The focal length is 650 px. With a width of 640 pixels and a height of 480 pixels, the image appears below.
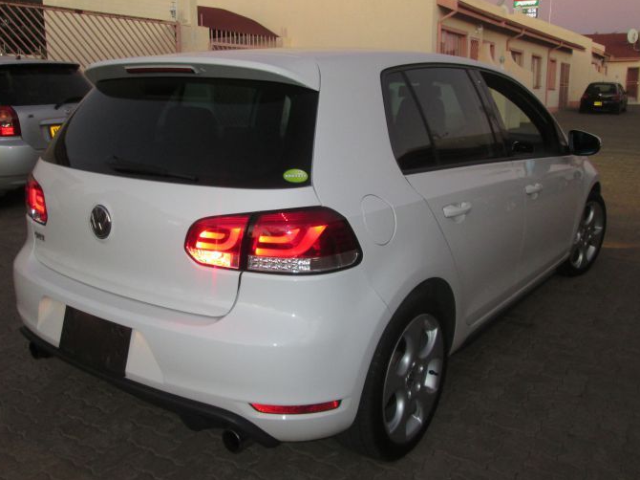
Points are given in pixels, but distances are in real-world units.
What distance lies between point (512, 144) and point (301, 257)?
1.99 metres

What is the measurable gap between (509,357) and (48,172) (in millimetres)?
2613

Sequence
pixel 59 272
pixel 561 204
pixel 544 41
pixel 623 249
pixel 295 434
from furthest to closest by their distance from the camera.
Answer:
pixel 544 41 → pixel 623 249 → pixel 561 204 → pixel 59 272 → pixel 295 434

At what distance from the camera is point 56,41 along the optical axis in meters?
13.0

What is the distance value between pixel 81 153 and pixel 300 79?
3.24ft

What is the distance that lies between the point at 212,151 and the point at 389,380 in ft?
3.64

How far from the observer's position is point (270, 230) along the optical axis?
216 centimetres

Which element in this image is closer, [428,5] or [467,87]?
[467,87]

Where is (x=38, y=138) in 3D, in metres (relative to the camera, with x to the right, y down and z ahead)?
(-2.88, -1.04, 6.59)

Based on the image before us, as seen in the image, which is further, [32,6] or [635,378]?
[32,6]

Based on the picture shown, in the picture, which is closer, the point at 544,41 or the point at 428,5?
the point at 428,5

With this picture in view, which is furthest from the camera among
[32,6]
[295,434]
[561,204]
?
[32,6]

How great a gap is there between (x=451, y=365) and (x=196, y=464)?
1.56m

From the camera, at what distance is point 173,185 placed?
7.54 feet

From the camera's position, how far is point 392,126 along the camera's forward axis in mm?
2673

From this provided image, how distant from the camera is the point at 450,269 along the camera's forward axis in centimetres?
283

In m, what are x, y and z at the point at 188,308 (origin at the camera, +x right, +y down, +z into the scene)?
(-0.46, 0.24, 2.25)

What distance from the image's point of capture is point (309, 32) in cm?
1971

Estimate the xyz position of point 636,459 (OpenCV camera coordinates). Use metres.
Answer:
(1.31, 0.91, 2.76)

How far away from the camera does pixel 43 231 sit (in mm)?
2747

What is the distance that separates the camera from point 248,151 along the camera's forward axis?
2.30 metres

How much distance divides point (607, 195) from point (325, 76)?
25.4ft

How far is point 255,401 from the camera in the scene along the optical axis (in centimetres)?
218
